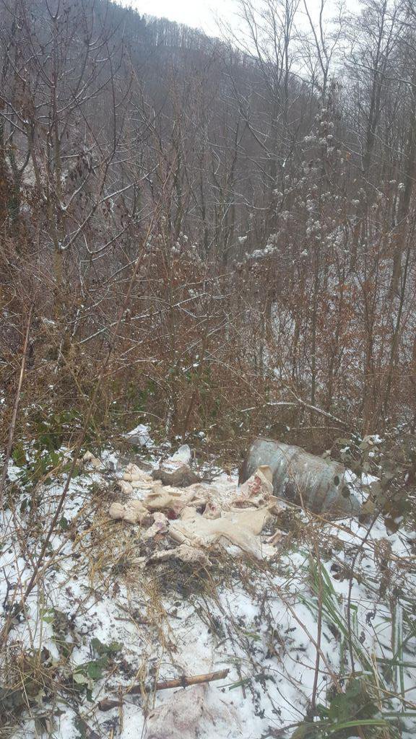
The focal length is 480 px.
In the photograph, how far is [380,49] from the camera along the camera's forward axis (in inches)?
481

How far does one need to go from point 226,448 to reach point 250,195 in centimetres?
1014

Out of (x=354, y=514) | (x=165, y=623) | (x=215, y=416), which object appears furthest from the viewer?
(x=215, y=416)

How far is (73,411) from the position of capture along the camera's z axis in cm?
376

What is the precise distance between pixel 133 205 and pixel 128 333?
207cm

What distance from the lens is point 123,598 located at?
2.34 m

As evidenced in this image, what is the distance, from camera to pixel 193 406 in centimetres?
464

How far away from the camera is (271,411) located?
4.96 metres

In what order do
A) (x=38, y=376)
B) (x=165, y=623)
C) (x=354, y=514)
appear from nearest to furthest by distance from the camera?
(x=165, y=623), (x=354, y=514), (x=38, y=376)

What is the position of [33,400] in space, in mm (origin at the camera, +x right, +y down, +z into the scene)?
(-1315, 231, 3621)

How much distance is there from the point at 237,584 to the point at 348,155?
4491mm

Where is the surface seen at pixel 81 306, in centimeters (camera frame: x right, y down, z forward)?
(-111, -56, 424)

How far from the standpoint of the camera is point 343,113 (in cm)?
1301

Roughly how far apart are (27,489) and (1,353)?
1326 mm

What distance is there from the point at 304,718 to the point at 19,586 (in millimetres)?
1317

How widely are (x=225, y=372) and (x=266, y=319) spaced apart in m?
0.83

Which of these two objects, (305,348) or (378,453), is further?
(305,348)

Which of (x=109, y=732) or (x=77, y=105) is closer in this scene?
(x=109, y=732)

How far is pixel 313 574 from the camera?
2164mm

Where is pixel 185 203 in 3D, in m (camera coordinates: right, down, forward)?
(-0.28, -2.08, 6.02)

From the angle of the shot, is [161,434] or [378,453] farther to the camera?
[161,434]

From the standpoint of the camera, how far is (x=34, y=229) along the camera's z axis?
714cm

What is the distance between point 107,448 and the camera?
386cm
